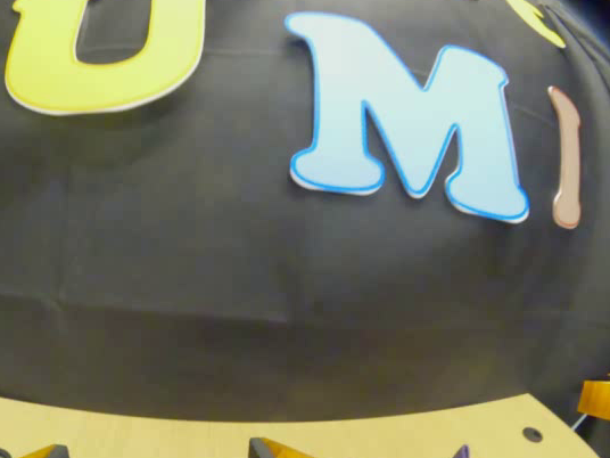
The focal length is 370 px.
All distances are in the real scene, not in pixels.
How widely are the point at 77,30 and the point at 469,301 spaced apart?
80.6 cm

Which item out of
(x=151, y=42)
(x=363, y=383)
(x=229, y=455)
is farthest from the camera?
(x=363, y=383)

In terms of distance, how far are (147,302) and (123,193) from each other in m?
0.173

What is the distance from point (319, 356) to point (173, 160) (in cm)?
36.7

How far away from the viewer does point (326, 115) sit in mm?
482

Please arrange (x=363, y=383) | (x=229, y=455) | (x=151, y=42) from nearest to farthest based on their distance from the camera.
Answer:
(x=229, y=455) → (x=151, y=42) → (x=363, y=383)

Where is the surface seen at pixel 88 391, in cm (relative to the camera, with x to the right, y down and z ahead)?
(-31.4, 27.9, 42.4)

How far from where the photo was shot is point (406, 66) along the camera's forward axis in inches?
20.12

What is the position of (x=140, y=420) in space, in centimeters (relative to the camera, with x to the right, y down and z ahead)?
(-21.7, 31.3, 41.4)

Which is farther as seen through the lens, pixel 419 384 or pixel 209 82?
pixel 419 384

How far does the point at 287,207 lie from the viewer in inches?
18.66

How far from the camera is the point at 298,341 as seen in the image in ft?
1.606

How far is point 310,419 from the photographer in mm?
512

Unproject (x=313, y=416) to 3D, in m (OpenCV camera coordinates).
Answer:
(0.036, 0.326, 0.513)

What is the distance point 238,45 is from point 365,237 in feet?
1.166

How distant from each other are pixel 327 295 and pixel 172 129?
0.325 metres

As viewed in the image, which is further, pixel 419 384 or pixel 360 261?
pixel 419 384

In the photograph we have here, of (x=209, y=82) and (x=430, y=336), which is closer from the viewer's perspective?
(x=209, y=82)

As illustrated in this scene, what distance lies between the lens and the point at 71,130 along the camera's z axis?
0.425 m

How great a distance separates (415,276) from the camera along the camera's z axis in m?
0.529

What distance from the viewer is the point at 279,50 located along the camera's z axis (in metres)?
0.487

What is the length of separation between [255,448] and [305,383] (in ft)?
1.365

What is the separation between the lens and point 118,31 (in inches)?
17.84
